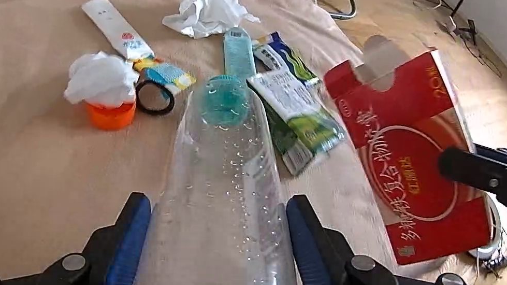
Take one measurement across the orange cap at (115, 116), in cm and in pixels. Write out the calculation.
True span ~ 4.3 cm
Endpoints: (88, 117), (134, 116)
Apparent span = sqrt((134 - 88)**2 + (117 - 116)**2) = 46 px
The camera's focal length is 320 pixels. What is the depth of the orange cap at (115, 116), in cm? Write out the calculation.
Distance from the camera = focal length * true span / apparent span = 320 * 4.3 / 46 = 29.9 cm
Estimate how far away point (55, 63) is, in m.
0.323
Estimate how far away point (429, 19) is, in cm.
182.7
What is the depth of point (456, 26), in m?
1.916
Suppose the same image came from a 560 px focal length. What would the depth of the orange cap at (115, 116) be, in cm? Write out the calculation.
Distance from the camera = focal length * true span / apparent span = 560 * 4.3 / 46 = 52.3 cm
